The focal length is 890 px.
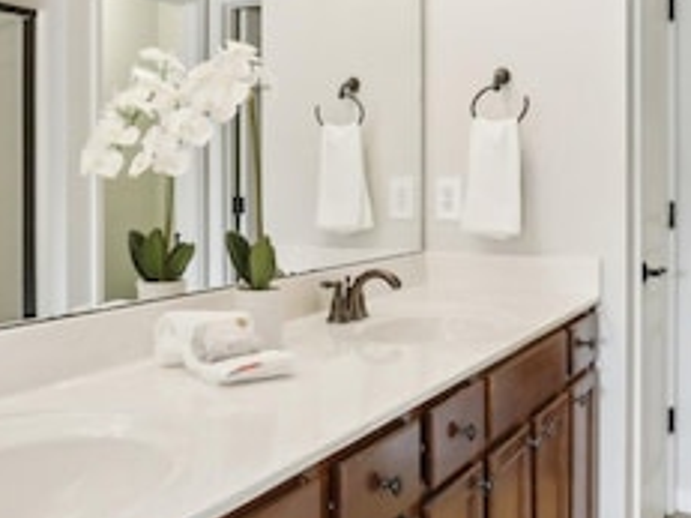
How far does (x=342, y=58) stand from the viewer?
7.64 ft

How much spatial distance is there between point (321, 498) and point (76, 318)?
0.58m

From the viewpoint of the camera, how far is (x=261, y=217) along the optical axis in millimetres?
2048

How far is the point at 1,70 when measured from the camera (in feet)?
4.68

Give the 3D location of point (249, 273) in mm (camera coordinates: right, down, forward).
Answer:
(-204, 27, 1894)

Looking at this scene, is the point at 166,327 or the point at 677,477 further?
the point at 677,477

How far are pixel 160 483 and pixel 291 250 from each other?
3.97 feet

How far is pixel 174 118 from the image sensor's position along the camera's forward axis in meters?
1.77

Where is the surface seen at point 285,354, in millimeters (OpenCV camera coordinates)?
(-105, 162, 1560)

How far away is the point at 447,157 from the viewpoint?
8.71 ft

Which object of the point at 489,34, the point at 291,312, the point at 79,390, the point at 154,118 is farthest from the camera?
the point at 489,34

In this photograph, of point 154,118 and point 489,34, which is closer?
point 154,118

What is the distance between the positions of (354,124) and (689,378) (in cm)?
166

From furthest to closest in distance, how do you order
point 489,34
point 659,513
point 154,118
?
1. point 659,513
2. point 489,34
3. point 154,118

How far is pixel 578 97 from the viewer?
2.46 m

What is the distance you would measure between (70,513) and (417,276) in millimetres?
1639

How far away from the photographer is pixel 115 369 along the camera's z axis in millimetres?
1578

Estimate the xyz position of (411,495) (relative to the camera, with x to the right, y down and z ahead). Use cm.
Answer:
(10, 37, 144)

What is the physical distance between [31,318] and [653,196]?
82.1 inches

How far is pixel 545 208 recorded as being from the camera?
254cm

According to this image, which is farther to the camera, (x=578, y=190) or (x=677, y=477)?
(x=677, y=477)

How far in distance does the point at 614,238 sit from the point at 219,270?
3.80ft

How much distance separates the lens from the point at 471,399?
5.43 ft
